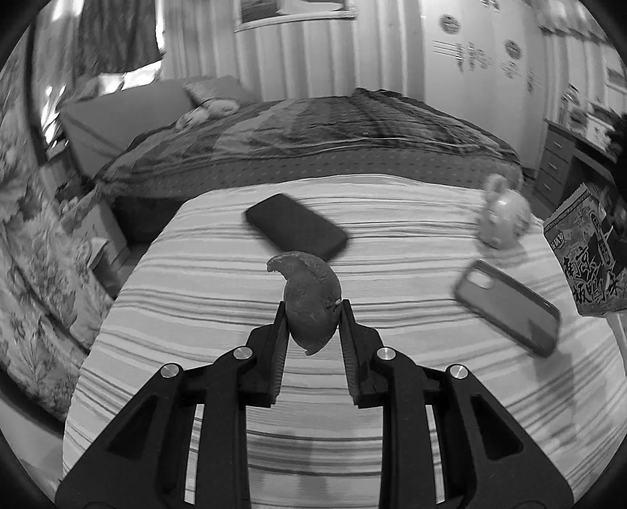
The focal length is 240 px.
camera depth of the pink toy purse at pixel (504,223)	24.5cm
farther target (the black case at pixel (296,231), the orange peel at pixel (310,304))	The black case
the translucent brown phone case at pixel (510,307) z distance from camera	19.8cm
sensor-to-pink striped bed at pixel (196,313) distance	23.2cm
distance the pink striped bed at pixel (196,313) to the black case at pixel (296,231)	15.9cm
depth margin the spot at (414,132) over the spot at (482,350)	59.1cm
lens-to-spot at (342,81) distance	215.8cm
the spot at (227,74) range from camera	214.0cm
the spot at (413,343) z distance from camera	19.3cm
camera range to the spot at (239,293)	25.2cm
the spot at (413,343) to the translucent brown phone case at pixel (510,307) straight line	13.1cm
